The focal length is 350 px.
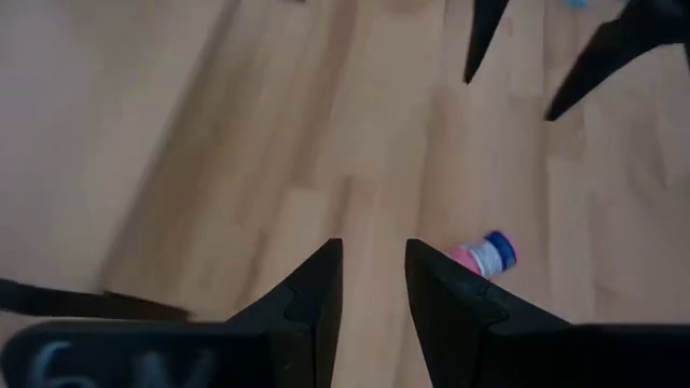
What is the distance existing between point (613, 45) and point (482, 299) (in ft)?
0.741

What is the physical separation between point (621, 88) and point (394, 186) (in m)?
0.336

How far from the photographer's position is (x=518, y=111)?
0.412 meters

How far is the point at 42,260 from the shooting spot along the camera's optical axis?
0.307 m

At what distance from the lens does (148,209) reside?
33.2 cm

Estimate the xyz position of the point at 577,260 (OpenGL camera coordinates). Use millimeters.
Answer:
(235, -65, -354)

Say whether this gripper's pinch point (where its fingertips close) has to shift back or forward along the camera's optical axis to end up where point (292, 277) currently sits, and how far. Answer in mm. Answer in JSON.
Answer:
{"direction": "back", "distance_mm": 33}

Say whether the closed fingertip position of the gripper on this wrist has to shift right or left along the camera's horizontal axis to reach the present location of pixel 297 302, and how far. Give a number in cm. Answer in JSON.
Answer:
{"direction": "left", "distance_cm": 2.0}

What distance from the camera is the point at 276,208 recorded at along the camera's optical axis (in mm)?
344

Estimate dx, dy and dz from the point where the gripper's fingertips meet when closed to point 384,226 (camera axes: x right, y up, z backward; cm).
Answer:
(2.7, -1.0, -23.8)

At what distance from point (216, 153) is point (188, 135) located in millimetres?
37

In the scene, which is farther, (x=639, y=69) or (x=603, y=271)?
(x=639, y=69)

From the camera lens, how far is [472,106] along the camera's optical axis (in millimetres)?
409

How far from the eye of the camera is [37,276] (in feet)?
0.991

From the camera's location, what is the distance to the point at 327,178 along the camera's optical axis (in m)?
0.360

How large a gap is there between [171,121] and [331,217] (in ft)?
0.649

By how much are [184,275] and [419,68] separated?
13.53 inches

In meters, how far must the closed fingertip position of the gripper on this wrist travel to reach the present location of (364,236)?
0.233

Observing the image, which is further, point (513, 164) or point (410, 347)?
point (513, 164)

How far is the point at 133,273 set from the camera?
310 millimetres

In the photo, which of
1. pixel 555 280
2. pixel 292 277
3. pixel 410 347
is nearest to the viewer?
pixel 292 277

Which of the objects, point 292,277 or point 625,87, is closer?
point 292,277

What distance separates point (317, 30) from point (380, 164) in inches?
7.59

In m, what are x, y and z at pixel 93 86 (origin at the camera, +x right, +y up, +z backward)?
(-0.275, 0.119, -0.373)

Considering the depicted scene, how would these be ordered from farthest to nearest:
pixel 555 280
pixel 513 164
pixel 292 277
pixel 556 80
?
pixel 556 80, pixel 513 164, pixel 555 280, pixel 292 277

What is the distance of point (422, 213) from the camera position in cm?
35.6

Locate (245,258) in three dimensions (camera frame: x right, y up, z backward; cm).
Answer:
(-9.5, -5.7, -32.4)
